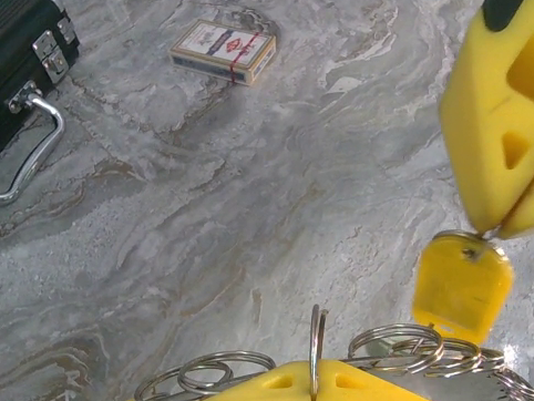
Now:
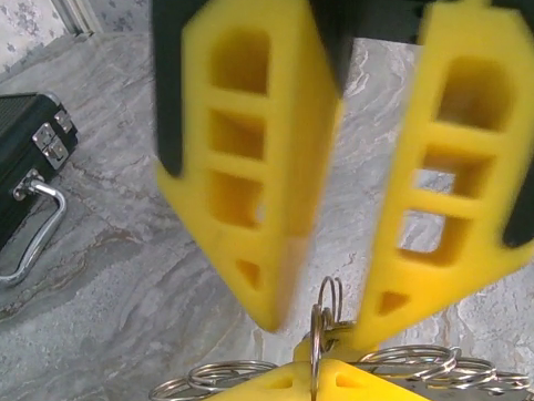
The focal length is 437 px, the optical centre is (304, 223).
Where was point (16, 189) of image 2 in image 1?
[11, 101]
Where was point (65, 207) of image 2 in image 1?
[63, 127]
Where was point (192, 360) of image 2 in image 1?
[189, 311]
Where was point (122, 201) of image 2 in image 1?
[125, 130]
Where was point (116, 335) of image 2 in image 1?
[113, 273]
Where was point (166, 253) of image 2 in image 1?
[169, 195]
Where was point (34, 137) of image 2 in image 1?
[35, 45]
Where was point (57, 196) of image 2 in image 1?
[55, 115]
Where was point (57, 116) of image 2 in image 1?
[59, 24]
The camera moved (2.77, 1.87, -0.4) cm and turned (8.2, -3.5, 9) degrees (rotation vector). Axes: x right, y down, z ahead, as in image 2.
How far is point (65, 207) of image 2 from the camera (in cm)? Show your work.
Match in image 1: (63, 127)
Lens distortion: small
With the camera's turn undone = (63, 127) rotated by (-8.2, 3.5, -9) degrees = (93, 227)
Shift in x = 93 − 65 = 28 px
Pixels from centre = 93 − 304 = -211 px
Depth = (focal length × move right − pixels from centre × move ahead) / shift = (437 × 2.77 − (-211) × (-0.4)) / 28 = (1210.49 − 84.4) / 28 = 1126.09 / 28 = 40.2 cm
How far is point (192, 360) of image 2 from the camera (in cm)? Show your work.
Match in image 1: (189, 311)
Lens distortion: small
With the camera's turn undone = (189, 311) rotated by (-8.2, 3.5, -9) degrees = (233, 392)
Shift in x = 233 − 192 = 41 px
Pixels from centre = 233 − 304 = -71 px
Depth = (focal length × move right − pixels from centre × move ahead) / shift = (437 × 2.77 − (-71) × (-0.4)) / 41 = (1210.49 − 28.4) / 41 = 1182.09 / 41 = 28.8 cm
